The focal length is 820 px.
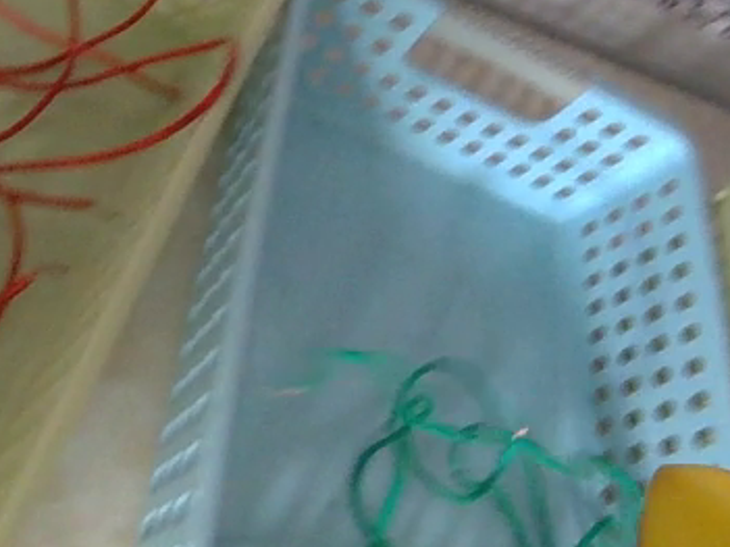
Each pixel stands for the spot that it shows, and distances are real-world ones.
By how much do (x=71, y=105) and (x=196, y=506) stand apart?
0.183m

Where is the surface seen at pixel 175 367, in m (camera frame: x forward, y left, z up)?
(0.304, 0.071, -0.035)

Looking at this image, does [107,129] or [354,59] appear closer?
[107,129]

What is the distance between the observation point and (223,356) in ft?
0.743

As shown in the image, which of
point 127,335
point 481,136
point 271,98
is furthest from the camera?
point 481,136

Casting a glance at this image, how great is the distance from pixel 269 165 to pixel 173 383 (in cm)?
9.5

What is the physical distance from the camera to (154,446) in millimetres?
289

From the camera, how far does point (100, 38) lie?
32.6cm

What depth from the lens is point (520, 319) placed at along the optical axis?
1.338 feet

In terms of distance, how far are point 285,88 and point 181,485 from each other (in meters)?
0.133

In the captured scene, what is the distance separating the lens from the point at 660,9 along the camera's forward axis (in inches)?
21.77

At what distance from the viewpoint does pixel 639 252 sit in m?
0.401

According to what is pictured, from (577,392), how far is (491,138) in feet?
0.410

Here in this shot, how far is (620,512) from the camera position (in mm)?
359

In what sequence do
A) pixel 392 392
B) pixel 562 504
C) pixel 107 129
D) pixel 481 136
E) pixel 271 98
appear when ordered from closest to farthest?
pixel 271 98
pixel 107 129
pixel 392 392
pixel 562 504
pixel 481 136

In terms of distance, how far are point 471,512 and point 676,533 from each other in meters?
0.262

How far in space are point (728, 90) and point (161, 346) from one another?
50.5 cm

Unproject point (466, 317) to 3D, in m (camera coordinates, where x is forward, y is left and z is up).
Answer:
(0.390, -0.046, -0.019)

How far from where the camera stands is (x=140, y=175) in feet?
0.976

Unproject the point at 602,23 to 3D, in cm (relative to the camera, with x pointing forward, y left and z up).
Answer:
(56.0, -15.8, 16.8)

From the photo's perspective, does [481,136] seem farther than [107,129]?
Yes

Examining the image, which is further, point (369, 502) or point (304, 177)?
point (304, 177)

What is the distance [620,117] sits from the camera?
387mm
